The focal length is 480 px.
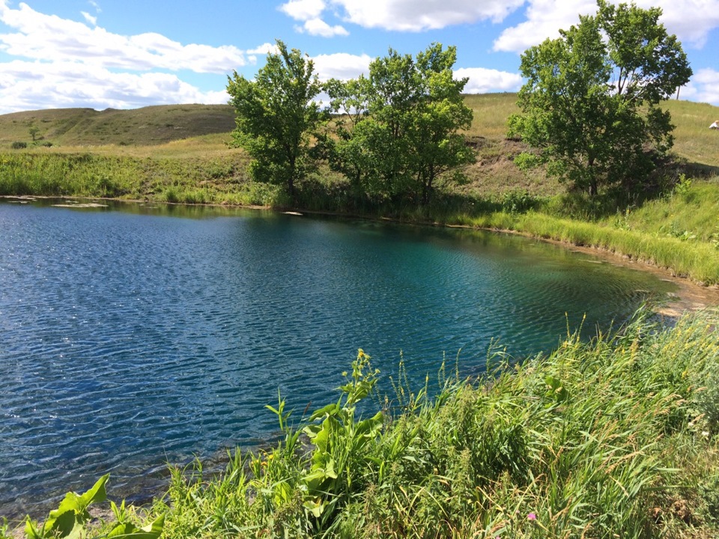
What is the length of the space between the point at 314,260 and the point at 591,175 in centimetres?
2046

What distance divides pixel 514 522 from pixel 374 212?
120 ft

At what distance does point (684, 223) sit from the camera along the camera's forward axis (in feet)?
84.0

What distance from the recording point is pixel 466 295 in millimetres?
17125

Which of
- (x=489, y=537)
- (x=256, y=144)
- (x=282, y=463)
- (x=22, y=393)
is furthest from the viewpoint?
(x=256, y=144)

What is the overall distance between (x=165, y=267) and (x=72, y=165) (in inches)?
1451

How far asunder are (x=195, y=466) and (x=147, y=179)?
45.9m

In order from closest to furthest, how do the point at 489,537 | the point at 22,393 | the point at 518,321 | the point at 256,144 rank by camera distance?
the point at 489,537 < the point at 22,393 < the point at 518,321 < the point at 256,144

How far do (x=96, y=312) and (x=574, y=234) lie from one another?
26030mm

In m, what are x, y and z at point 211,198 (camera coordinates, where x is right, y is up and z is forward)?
(-13.76, 6.66, 44.56)

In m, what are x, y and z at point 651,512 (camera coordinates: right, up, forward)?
(2.84, -2.36, 4.66)

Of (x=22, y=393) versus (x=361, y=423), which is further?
(x=22, y=393)

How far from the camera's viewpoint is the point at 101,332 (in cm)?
1195

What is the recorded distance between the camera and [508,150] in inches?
1767

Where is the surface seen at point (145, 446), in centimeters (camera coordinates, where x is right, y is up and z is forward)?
(-327, -271, 733)

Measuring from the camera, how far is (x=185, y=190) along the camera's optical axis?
45688 millimetres

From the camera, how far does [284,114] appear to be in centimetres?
3822

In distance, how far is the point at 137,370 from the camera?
9953 millimetres

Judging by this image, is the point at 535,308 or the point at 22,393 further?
the point at 535,308

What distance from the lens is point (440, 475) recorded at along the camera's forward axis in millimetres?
4867

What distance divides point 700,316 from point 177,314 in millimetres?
13133

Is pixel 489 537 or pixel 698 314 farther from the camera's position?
pixel 698 314

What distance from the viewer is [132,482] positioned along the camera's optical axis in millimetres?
6469
